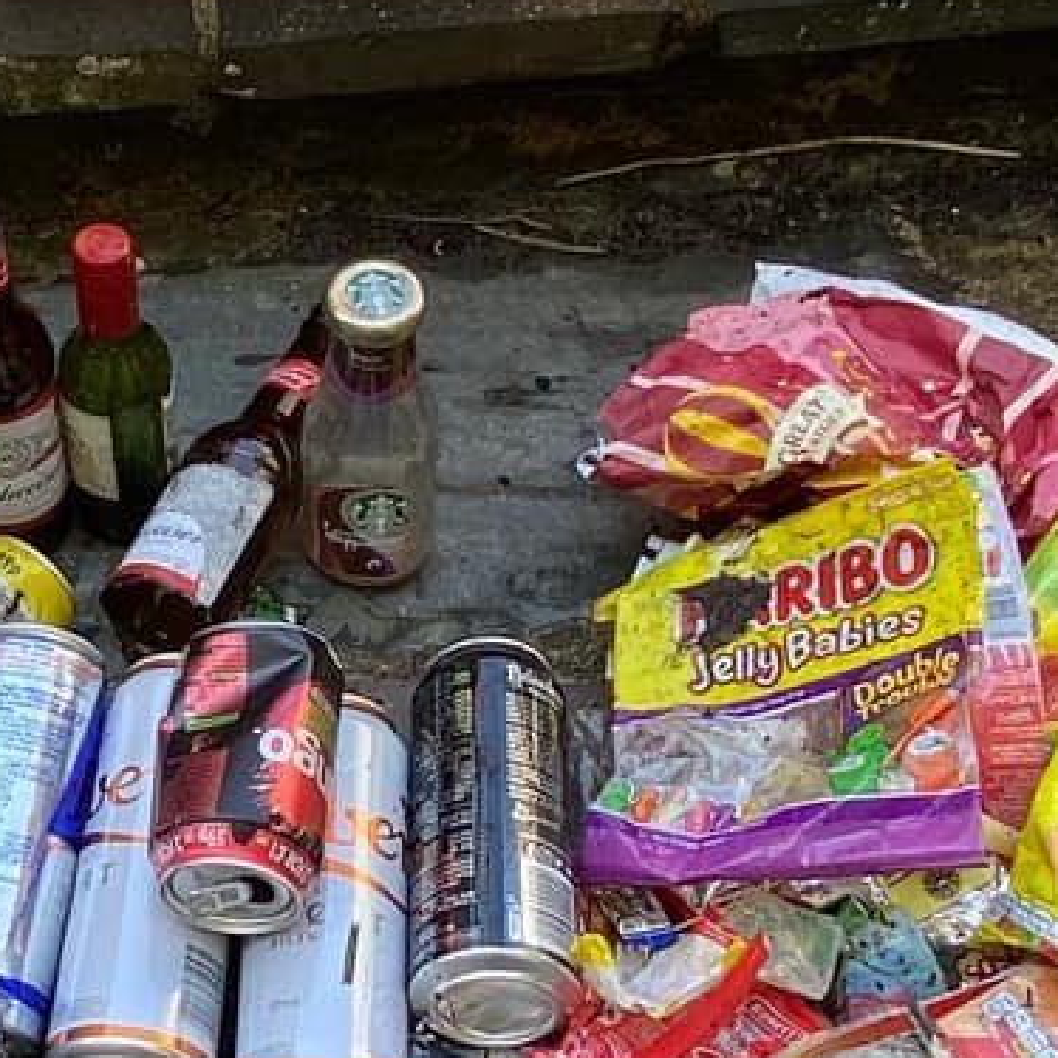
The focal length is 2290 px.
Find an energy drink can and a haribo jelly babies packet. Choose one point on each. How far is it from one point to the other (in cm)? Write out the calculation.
Energy drink can: pixel (131, 940), depth ≈ 80.7 cm
Haribo jelly babies packet: pixel (799, 694), depth ≈ 88.6 cm
Difference across the image ≈ 26.9 cm
Depth difference = 88.6 - 80.7 = 7.9 cm
Total distance = sqrt(difference across the image^2 + depth difference^2) = sqrt(26.9^2 + 7.9^2) = 28.0 cm
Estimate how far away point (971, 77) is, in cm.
113.2
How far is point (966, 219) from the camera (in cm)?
113.3
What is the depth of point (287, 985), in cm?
80.4
